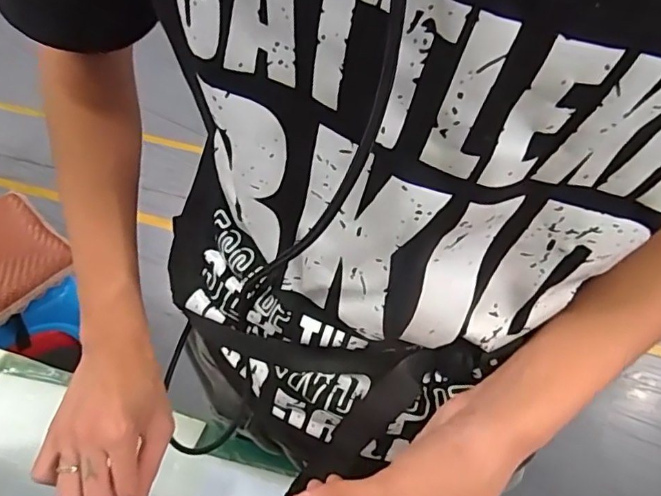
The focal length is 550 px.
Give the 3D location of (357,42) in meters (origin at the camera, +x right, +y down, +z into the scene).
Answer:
(0.010, -0.081, 0.220)

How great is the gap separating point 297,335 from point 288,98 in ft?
0.535

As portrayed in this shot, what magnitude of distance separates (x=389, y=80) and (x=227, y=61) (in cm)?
8.6

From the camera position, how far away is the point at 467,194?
0.250m

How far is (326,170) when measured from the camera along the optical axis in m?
0.278

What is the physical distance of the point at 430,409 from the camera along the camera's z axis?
1.213 feet

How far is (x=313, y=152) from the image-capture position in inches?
10.88

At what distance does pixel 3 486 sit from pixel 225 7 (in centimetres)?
63.0

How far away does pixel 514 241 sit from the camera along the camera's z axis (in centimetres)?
29.1

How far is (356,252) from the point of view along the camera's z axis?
0.306m

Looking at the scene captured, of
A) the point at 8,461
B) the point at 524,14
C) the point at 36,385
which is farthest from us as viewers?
the point at 36,385

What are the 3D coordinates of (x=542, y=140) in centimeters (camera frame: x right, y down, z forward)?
(8.6, -4.4, 23.1)

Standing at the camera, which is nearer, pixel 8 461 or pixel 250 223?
pixel 250 223

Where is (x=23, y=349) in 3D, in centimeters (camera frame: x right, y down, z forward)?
(-62.6, 20.7, 110.1)

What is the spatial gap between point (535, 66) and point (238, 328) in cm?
28.4

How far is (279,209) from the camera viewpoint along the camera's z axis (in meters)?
0.306

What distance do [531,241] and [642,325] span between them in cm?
9.4

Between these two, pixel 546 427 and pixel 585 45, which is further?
pixel 546 427

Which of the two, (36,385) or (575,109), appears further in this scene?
(36,385)

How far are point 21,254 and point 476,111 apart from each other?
108.6 cm

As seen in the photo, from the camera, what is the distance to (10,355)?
0.731 m

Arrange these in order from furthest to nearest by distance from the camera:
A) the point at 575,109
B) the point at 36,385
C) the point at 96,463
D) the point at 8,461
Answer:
the point at 36,385 → the point at 8,461 → the point at 96,463 → the point at 575,109

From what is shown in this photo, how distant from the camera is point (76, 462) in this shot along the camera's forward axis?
39.3cm
